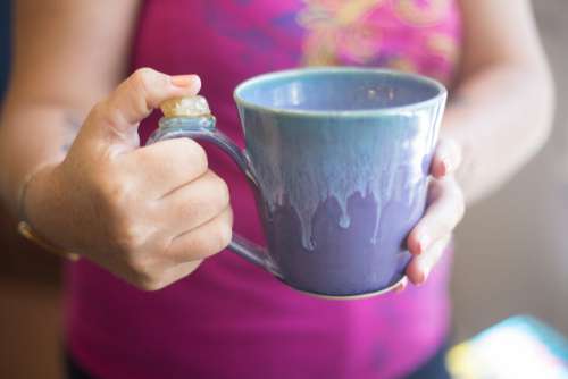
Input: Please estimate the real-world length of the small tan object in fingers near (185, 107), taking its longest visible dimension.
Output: 2.1cm.
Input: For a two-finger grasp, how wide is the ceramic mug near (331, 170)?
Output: 10.5cm.
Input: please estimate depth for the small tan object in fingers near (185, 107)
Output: 40.0cm.
